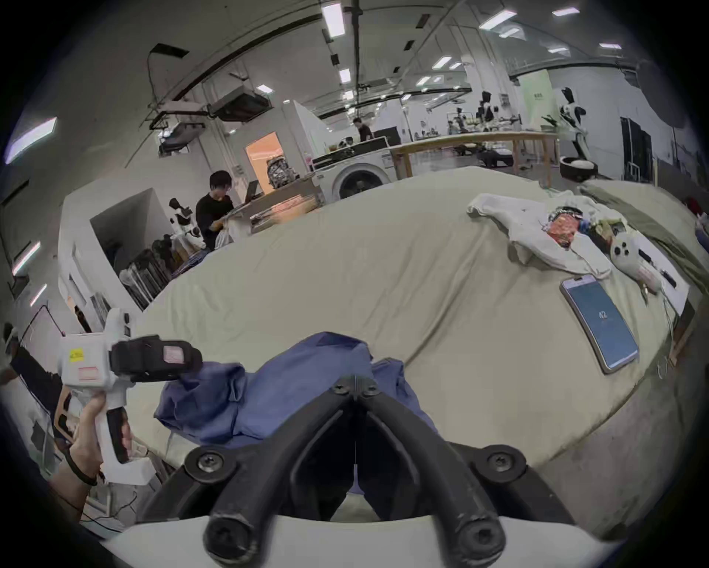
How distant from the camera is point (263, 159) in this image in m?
5.505

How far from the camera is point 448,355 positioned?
0.216 meters

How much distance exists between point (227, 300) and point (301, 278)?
9.53 inches

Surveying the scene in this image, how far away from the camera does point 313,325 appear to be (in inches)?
13.17

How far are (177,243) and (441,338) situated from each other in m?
5.769

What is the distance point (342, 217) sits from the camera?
2.449 feet

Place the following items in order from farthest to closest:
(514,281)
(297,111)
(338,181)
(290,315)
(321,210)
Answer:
1. (297,111)
2. (338,181)
3. (321,210)
4. (290,315)
5. (514,281)

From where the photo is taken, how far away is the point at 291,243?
2.282 feet

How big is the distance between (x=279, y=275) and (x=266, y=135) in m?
6.814

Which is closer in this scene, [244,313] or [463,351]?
[463,351]

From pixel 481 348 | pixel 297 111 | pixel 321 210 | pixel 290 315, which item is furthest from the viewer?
pixel 297 111

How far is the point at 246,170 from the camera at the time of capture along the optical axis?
5.490 meters

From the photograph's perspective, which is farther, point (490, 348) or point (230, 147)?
point (230, 147)

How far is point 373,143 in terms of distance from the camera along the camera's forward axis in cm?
131.0

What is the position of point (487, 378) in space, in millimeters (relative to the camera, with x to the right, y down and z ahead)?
(139, 98, 178)

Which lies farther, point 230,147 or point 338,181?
point 230,147

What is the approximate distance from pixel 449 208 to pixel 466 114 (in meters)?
6.704

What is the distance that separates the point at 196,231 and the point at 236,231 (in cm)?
255.1

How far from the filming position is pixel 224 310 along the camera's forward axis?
47.7cm

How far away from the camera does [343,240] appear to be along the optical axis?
56.4 centimetres

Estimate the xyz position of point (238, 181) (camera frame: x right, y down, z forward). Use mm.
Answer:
(-3531, -3124, 5271)

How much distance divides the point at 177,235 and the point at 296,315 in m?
4.316

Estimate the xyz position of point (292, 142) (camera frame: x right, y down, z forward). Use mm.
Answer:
(-1840, -4212, 5167)
